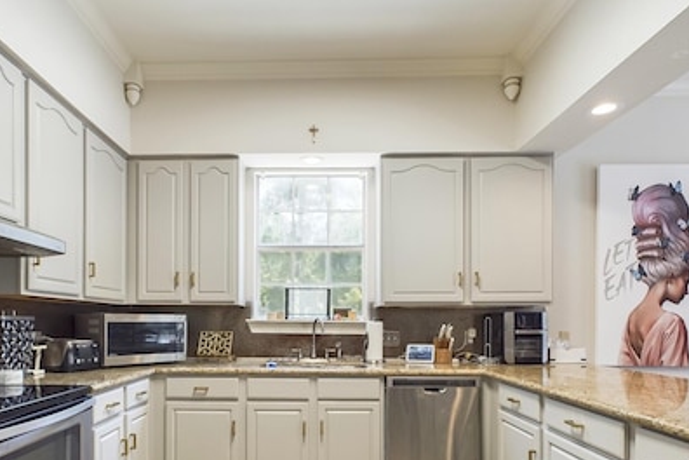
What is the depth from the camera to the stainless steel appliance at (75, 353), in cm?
274.1
